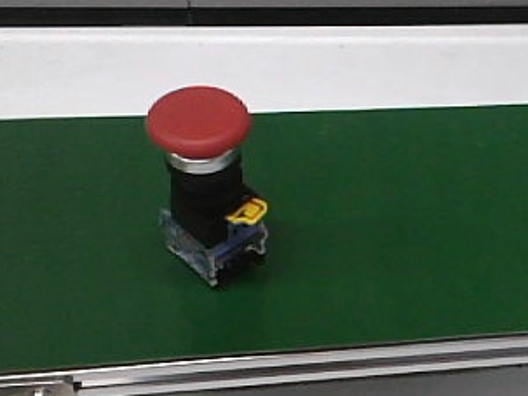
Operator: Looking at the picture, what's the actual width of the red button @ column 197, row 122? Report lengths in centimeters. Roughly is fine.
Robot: About 4 cm.
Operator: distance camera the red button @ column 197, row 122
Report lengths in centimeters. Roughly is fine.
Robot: About 32 cm.
